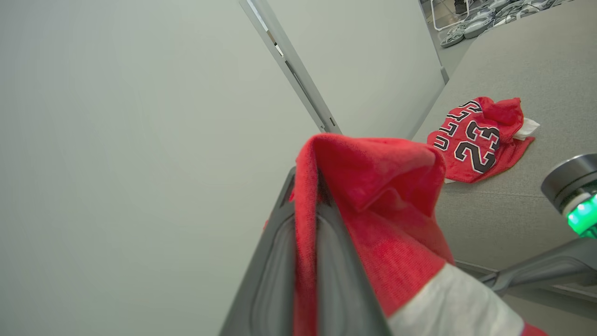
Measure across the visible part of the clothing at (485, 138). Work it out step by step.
Actual span ≈ 15.0 cm
Opposite edges: (466, 103), (503, 171)
Span in the image = √((503 − 466)² + (171 − 103)²) = 77 px
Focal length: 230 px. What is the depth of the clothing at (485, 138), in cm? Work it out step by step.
Depth = focal length × actual span / span in the image = 230 × 15.0 / 77 = 44.8 cm
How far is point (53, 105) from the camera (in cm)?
38.9
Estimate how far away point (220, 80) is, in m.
0.583
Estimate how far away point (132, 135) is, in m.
0.466
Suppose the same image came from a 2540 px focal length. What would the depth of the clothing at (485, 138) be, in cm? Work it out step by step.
Depth = focal length × actual span / span in the image = 2540 × 15.0 / 77 = 494.8 cm
